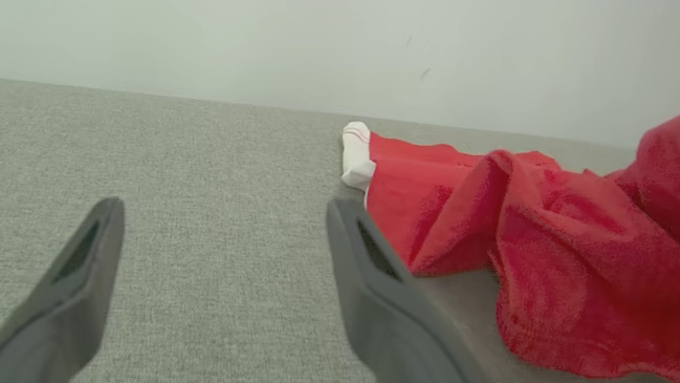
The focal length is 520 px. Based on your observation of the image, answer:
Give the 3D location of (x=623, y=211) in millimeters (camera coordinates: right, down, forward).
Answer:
(106, 7, 222)

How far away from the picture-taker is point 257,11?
20.95 inches

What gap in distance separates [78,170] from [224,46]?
31.6 cm

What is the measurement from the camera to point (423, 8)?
0.583 meters

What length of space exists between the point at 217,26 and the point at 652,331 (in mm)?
456

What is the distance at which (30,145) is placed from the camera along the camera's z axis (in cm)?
27.2

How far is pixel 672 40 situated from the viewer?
687 millimetres

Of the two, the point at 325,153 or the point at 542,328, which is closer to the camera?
the point at 542,328

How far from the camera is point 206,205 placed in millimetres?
265

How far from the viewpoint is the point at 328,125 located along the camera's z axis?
402mm

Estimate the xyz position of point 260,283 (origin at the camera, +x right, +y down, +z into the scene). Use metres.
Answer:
(-0.035, 0.041, 0.227)

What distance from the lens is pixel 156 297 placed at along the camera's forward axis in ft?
0.670

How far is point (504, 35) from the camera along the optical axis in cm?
62.6

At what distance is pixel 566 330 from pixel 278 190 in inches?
5.92

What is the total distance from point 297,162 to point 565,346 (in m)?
0.176

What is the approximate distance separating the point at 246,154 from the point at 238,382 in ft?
0.550

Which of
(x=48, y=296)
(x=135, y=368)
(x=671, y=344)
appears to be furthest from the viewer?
(x=671, y=344)

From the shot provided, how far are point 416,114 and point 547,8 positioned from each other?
0.593 ft

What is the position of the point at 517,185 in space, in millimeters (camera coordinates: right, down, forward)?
(70, -3, 230)

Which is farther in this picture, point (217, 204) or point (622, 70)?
point (622, 70)

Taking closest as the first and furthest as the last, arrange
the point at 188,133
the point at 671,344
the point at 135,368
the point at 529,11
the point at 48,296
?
the point at 48,296 → the point at 135,368 → the point at 671,344 → the point at 188,133 → the point at 529,11

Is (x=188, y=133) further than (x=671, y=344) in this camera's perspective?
Yes

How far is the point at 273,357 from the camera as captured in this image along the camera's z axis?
0.199m
